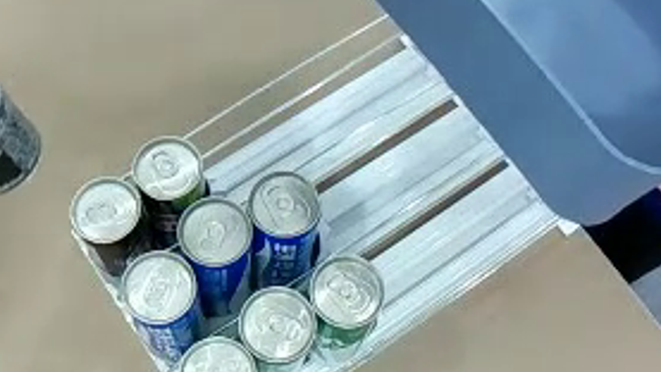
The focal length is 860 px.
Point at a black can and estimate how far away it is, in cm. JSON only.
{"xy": [106, 206], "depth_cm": 62.1}
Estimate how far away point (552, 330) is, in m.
0.70
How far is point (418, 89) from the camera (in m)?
0.79
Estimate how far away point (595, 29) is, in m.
0.53
